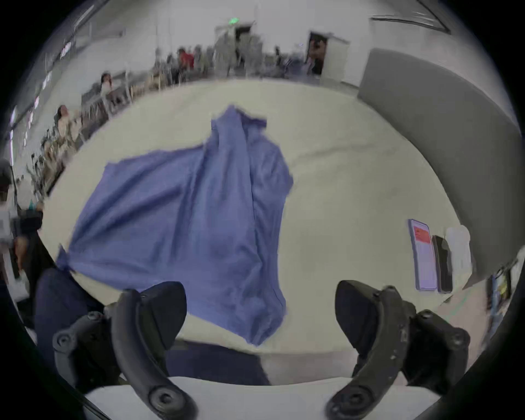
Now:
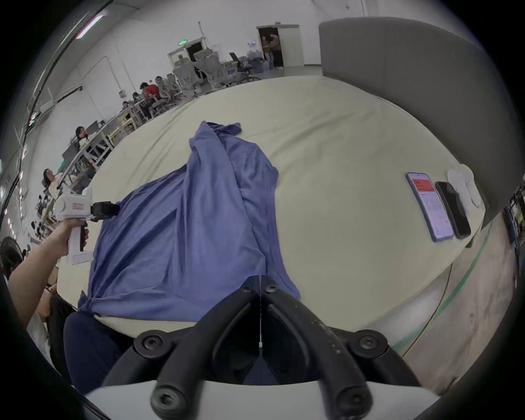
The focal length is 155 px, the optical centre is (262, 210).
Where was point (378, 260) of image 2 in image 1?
hidden
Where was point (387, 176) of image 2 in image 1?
[390, 217]
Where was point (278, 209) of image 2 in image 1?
[284, 217]
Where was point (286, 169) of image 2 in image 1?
[301, 181]
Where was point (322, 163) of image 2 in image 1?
[336, 186]
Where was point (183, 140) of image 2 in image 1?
[206, 118]
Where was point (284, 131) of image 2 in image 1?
[308, 142]
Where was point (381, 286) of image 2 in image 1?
hidden
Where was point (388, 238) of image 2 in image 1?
[376, 274]
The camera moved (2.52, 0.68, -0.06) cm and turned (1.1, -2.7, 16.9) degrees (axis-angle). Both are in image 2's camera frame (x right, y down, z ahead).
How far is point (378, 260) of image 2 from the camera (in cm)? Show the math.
In image 1: hidden, so can't triangulate
Estimated depth ≈ 17.5 cm
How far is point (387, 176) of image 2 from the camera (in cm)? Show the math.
In image 1: (390, 217)
Lens distortion: too large to triangulate
Estimated depth ≈ 24.6 cm
